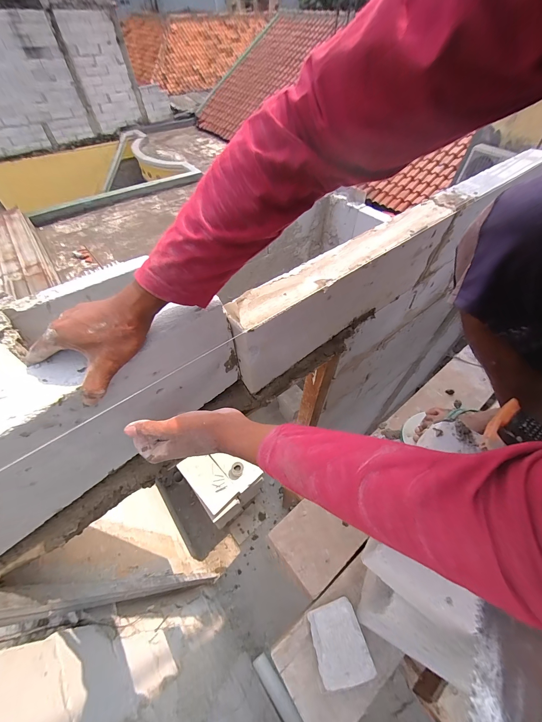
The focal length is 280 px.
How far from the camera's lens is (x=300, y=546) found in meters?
0.468

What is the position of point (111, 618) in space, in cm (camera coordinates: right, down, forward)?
(-39.2, 63.4, 68.1)

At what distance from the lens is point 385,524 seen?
20.2 cm

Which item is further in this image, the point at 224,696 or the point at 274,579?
the point at 274,579

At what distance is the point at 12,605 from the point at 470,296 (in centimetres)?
74.6

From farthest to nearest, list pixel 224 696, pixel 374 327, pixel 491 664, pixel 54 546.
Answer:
pixel 224 696
pixel 374 327
pixel 54 546
pixel 491 664

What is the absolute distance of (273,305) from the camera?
0.444 m

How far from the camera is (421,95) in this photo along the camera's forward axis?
0.595 feet

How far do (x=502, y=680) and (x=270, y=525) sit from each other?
88.18 inches

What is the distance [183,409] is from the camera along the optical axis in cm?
47.6

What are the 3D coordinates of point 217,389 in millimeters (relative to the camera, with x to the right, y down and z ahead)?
(-98, 52, 512)

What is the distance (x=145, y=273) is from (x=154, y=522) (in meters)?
1.888

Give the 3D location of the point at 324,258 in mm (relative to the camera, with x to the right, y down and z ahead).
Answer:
(100, -193, 520)

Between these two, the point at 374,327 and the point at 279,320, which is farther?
the point at 374,327

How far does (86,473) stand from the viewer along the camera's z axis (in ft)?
1.334

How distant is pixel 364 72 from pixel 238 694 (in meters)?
1.988

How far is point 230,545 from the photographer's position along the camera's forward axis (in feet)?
6.822

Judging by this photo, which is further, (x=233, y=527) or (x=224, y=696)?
(x=233, y=527)

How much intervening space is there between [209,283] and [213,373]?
0.608ft

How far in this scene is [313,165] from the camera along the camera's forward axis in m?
0.247

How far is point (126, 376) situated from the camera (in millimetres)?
348

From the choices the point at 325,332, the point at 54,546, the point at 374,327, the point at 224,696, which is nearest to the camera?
the point at 54,546

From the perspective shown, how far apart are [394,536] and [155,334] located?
322 mm
